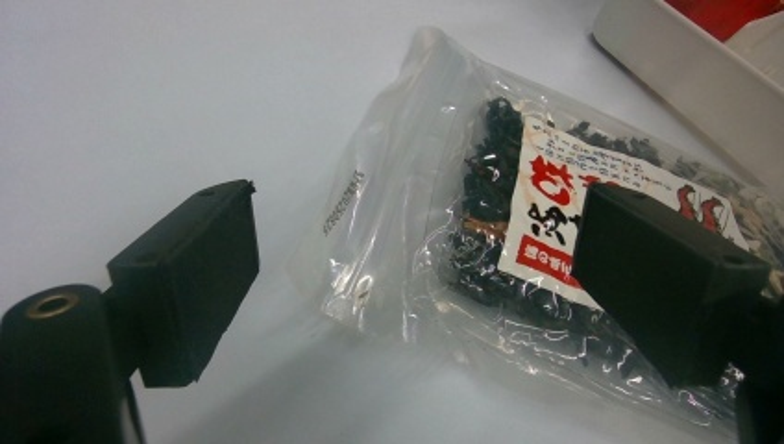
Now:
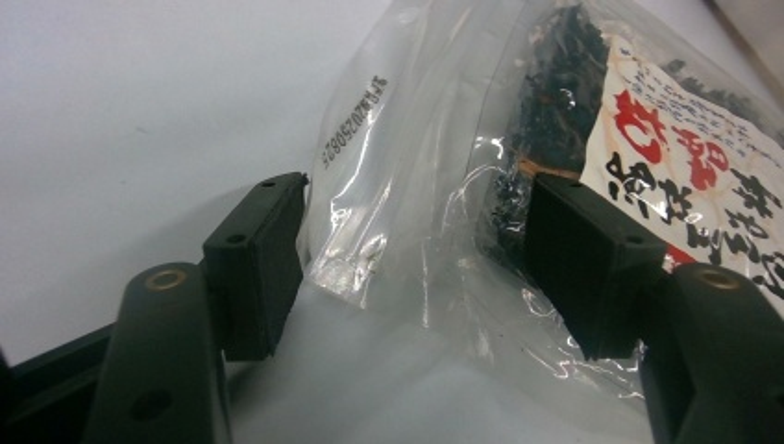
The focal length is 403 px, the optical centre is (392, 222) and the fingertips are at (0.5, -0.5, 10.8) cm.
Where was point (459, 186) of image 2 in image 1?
[422, 245]
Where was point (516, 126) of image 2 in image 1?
[462, 195]
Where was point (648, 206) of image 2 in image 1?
[563, 236]
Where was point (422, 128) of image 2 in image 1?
[396, 206]
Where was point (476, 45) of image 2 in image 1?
[424, 146]
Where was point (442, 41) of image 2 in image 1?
[401, 147]
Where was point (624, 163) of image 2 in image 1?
[540, 209]
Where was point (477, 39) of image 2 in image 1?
[425, 142]
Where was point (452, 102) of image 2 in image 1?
[411, 189]
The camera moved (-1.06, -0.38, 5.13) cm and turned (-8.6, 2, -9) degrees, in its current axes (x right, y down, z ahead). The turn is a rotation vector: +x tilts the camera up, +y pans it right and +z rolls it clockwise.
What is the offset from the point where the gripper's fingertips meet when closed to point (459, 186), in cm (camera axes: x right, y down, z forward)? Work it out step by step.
Same point in image 1: (422, 245)
Lens distortion: small
Corrected for the turn = (422, 245) rotated by (8.6, -2, 9) degrees = (409, 188)
Parallax in x = 409 − 459 = -50 px
Pixels from centre = 409 − 392 = 17 px
Depth = (focal length × move right − pixels from centre × move ahead) ÷ parallax = (403 × (-1.06) − 17 × 5.13) ÷ (-50) = (-427.18 − 87.21) ÷ (-50) = -514.39 ÷ (-50) = 10.3 cm
Right of the camera = (x − centre x) × depth ÷ focal length = (459 − 392) × 10.3 ÷ 403 = 1.7 cm
Down from the camera = (y − centre y) × depth ÷ focal length = (186 − 222) × 10.3 ÷ 403 = -0.9 cm
From the fingertips = (right, down, depth) − fingertips = (1.7, -0.9, 10.3) − (0.5, -0.5, 10.8) = (1.2, -0.4, -0.5) cm
Is that point where the fingertips would close? yes
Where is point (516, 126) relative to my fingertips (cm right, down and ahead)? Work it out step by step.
Same point in image 1: (462, 195)
Lens distortion: small
Corrected for the turn = (462, 195) rotated by (8.6, -2, 9) degrees = (457, 144)
Parallax in x = 457 − 516 = -59 px
Pixels from centre = 457 − 392 = 65 px
Depth = (focal length × move right − pixels from centre × move ahead) ÷ parallax = (403 × (-1.06) − 65 × 5.13) ÷ (-59) = (-427.18 − 333.45) ÷ (-59) = -760.63 ÷ (-59) = 12.9 cm
Right of the camera = (x − centre x) × depth ÷ focal length = (516 − 392) × 12.9 ÷ 403 = 4.0 cm
Down from the camera = (y − centre y) × depth ÷ focal length = (126 − 222) × 12.9 ÷ 403 = -3.1 cm
From the fingertips = (right, down, depth) − fingertips = (4.0, -3.1, 12.9) − (0.5, -0.5, 10.8) = (3.5, -2.6, 2.1) cm
Is that point where the fingertips would close? no
